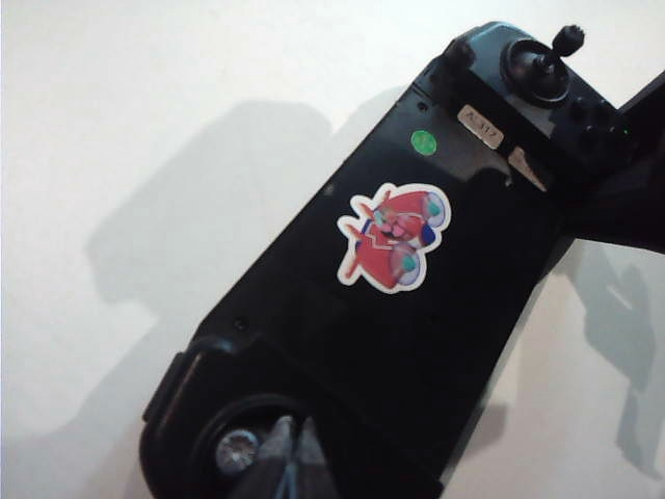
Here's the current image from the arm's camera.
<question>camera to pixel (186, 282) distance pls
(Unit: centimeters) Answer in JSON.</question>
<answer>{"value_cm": 15.3}</answer>
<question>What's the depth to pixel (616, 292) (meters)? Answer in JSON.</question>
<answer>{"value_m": 0.227}</answer>
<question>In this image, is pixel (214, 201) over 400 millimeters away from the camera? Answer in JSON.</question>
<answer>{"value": false}</answer>
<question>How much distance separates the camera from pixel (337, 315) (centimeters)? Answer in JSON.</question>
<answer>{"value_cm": 13.8}</answer>
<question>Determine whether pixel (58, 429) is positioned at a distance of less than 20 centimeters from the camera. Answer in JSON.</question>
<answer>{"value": true}</answer>
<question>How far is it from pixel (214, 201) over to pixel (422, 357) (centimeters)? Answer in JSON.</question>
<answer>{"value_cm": 8.7}</answer>
